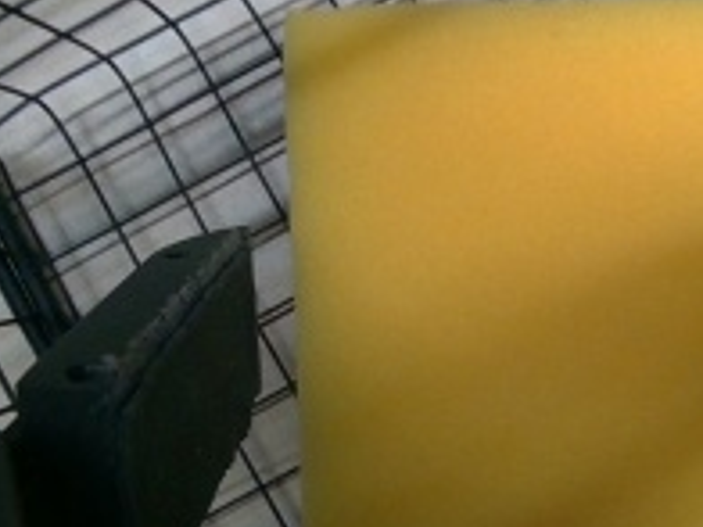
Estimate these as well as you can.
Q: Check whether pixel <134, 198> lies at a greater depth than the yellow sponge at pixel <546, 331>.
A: Yes.
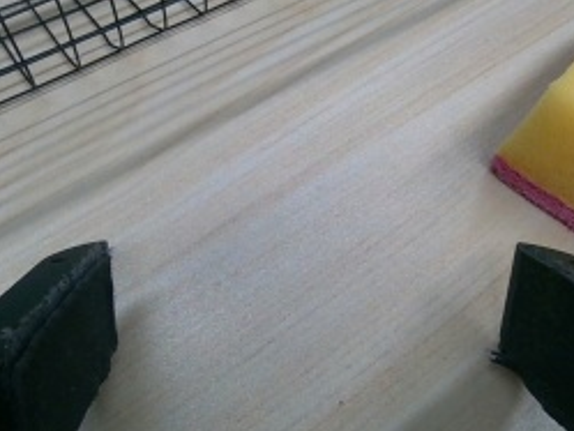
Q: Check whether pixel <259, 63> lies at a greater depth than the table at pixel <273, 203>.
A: Yes.
